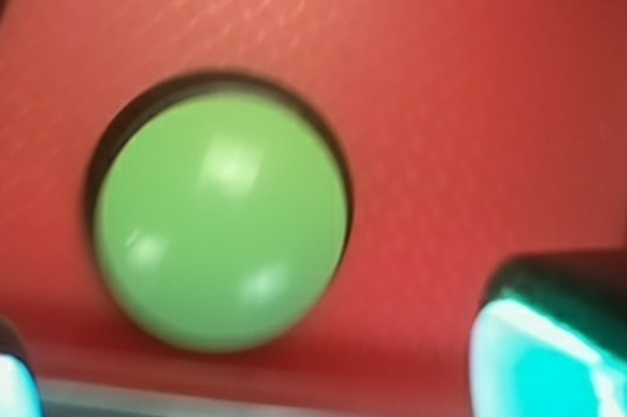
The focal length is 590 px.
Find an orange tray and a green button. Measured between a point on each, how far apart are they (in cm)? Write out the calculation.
Orange tray: pixel (508, 70), depth ≈ 20.9 cm
Green button: pixel (223, 209), depth ≈ 16.4 cm
Offset across the image ≈ 10.8 cm
Depth offset = 20.9 - 16.4 = 4.5 cm
Total distance = sqrt(offset across the image^2 + depth offset^2) = sqrt(10.8^2 + 4.5^2) = 11.7 cm
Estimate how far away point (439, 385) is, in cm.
20.3
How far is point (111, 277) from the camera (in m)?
0.163
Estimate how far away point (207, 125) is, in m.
0.164
